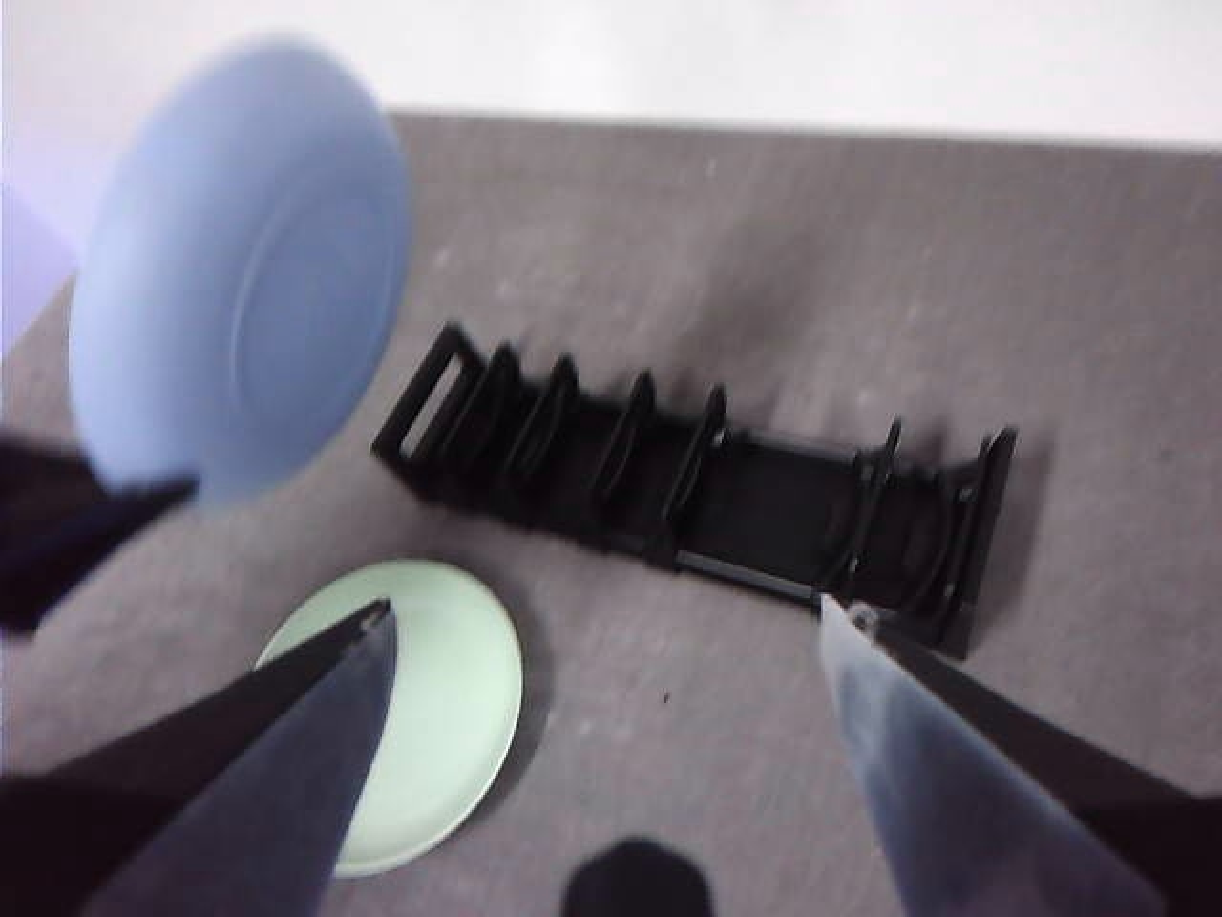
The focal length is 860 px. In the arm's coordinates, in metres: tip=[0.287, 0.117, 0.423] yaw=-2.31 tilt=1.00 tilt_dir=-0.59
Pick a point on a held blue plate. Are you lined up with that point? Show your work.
Held blue plate: pixel (239, 298)
Where the gripper would land if lowered vertically: below the picture
Error right in the picture ~ -0.172 m
Error up in the picture ~ 0.184 m
Picture right, in the arm's axes = (cos(yaw), sin(yaw)) = (cos(-2.31), sin(-2.31)) = (-0.674, -0.739)
Picture up, in the arm's axes = (-sin(yaw), cos(yaw)) = (0.739, -0.674)
Move = error right * picture right + error up * picture up = -0.172 * (-0.674, -0.739) + 0.184 * (0.739, -0.674) = (0.252, 0.003) m
Goal = tip + move = (0.287, 0.117) + (0.252, 0.003) = (0.539, 0.120) m
Length of the move = sqrt(0.252**2 + 0.003**2) = 0.252 m
Lined up (within 0.02 m)? 0.252 >= 0.02, so no
